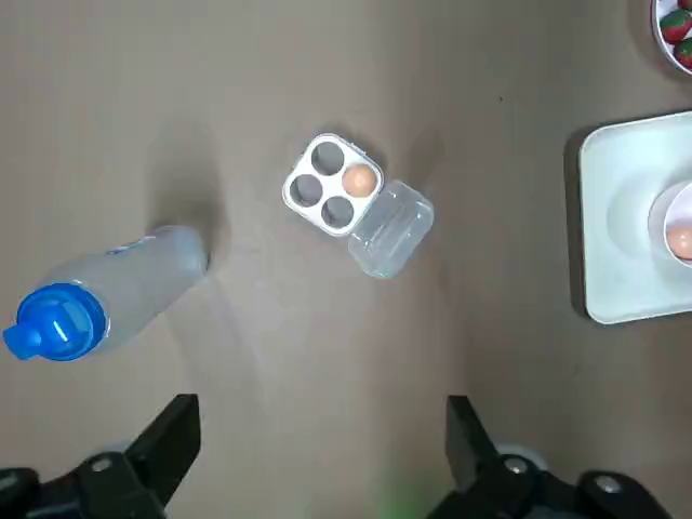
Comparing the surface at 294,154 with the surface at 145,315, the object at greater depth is the surface at 294,154.
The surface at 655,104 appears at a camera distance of 52cm.
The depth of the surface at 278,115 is 52cm.
